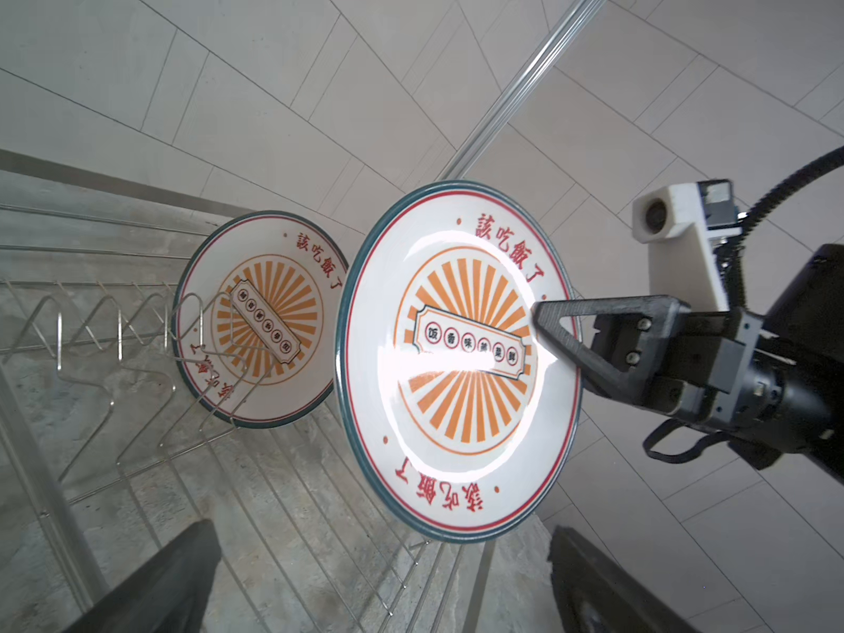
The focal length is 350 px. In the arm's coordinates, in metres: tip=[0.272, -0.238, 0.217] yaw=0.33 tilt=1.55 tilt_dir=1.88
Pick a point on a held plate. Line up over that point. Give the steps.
Held plate: at (457, 362)
Spot straight below the gripper: below the image
Gap right in the image ~ 0.047 m
Gap up in the image ~ 0.112 m
Image right, in the arm's axes = (cos(yaw), sin(yaw)) = (cos(0.33), sin(0.33)) = (0.946, 0.324)
Image up, in the arm's axes = (-sin(yaw), cos(yaw)) = (-0.324, 0.946)
Move = gap right * image right + gap up * image up = 0.047 * (0.946, 0.324) + 0.112 * (-0.324, 0.946) = (0.008, 0.121) m
New position = tip + move = (0.272, -0.238) + (0.008, 0.121) = (0.280, -0.117) m
Distance to move = sqrt(0.008**2 + 0.121**2) = 0.121 m
Lined up before the move (within 0.02 m)? 0.121 >= 0.02, so no
